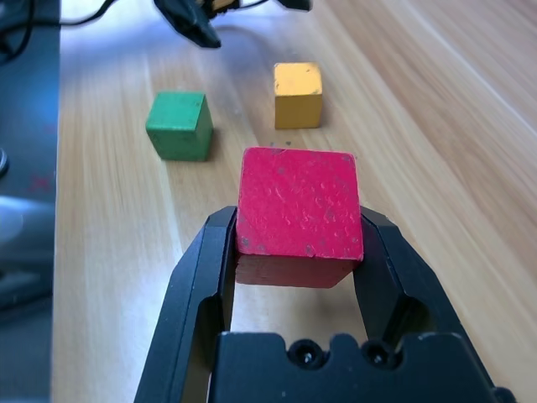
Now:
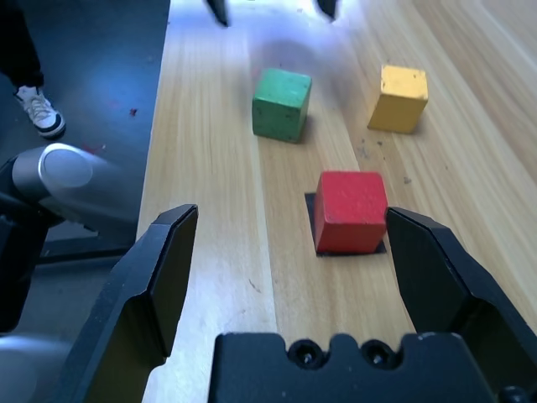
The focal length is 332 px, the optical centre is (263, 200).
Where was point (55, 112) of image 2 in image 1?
out of view
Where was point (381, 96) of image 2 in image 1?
[276, 98]
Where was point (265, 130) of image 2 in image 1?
[170, 155]
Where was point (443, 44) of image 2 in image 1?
[343, 24]
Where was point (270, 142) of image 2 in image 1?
[179, 165]
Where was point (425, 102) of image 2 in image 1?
[321, 95]
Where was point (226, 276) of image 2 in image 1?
[149, 317]
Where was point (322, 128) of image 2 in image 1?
[230, 138]
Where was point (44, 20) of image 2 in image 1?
out of view
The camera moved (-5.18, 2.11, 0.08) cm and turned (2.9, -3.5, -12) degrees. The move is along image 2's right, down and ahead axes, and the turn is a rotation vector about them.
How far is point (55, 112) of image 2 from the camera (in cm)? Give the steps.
Same point in image 1: out of view, so can't triangulate
Depth: about 127.6 cm
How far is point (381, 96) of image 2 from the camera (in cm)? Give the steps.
Same point in image 1: (276, 98)
Lens distortion: small
Corrected for the turn = (276, 98) rotated by (-2.9, 3.5, 12) degrees = (315, 122)
Parallax in x = 315 - 381 = -66 px
Pixels from centre = 315 - 263 = 52 px
Depth = (focal length * move right - pixels from centre * move ahead) / parallax = (332 * (-5.18) - 52 * 0.08) / (-66) = (-1719.76 - 4.16) / (-66) = -1723.92 / (-66) = 26.1 cm
